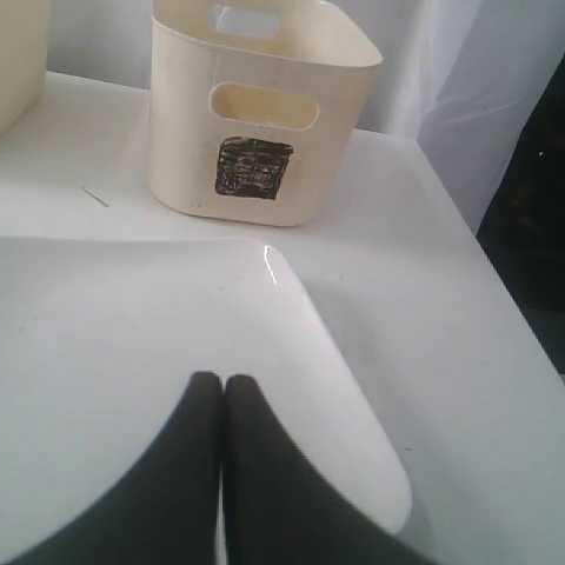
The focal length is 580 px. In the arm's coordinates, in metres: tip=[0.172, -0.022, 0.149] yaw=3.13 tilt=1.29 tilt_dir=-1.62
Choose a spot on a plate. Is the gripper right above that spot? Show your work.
Plate: at (86, 377)
Where the gripper would land: below the picture
Gap right in the picture ≈ -0.055 m
Gap up in the picture ≈ 0.149 m
Picture right, in the arm's axes = (cos(yaw), sin(yaw)) = (cos(3.13), sin(3.13)) = (-1.000, 0.012)
Picture up, in the arm's axes = (-sin(yaw), cos(yaw)) = (-0.012, -1.000)
Move = gap right × picture right + gap up × picture up = -0.055 × (-1.000, 0.012) + 0.149 × (-0.012, -1.000) = (0.053, -0.150) m
New position = tip + move = (0.172, -0.022) + (0.053, -0.150) = (0.225, -0.172) m
Distance to move = √(0.053² + (-0.150)²) = 0.159 m
Lined up (within 0.02 m)? 0.159 ≥ 0.02, so no
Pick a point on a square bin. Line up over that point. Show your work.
Square bin: at (256, 112)
Where the gripper would land: below the picture
Gap right in the picture ≈ 0.046 m
Gap up in the picture ≈ 0.417 m
Picture right, in the arm's axes = (cos(yaw), sin(yaw)) = (cos(3.13), sin(3.13)) = (-1.000, 0.012)
Picture up, in the arm's axes = (-sin(yaw), cos(yaw)) = (-0.012, -1.000)
Move = gap right × picture right + gap up × picture up = 0.046 × (-1.000, 0.012) + 0.417 × (-0.012, -1.000) = (-0.051, -0.416) m
New position = tip + move = (0.172, -0.022) + (-0.051, -0.416) = (0.121, -0.438) m
Distance to move = √((-0.051)² + (-0.416)²) = 0.419 m
Lined up to begin with (within 0.02 m)? 0.419 ≥ 0.02, so no
